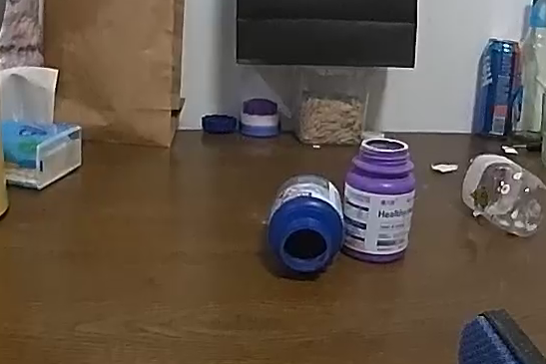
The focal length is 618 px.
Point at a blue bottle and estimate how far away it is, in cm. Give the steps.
Location: (304, 226)
Edges: (265, 227), (343, 227)
Size in pixels = 343 - 265 = 78 px
Real size ~ 6.3 cm
Depth = focal length * real size / size in pixels = 618 * 6.3 / 78 = 49.9 cm
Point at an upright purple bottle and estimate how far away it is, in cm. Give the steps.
Location: (379, 200)
Edges: (369, 262), (386, 137)
Size in pixels = sqrt((386 - 369)**2 + (262 - 137)**2) = 126 px
Real size ~ 11.0 cm
Depth = focal length * real size / size in pixels = 618 * 11.0 / 126 = 54.0 cm
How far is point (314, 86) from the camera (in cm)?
90.5
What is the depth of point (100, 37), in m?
0.87
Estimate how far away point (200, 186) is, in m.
0.70
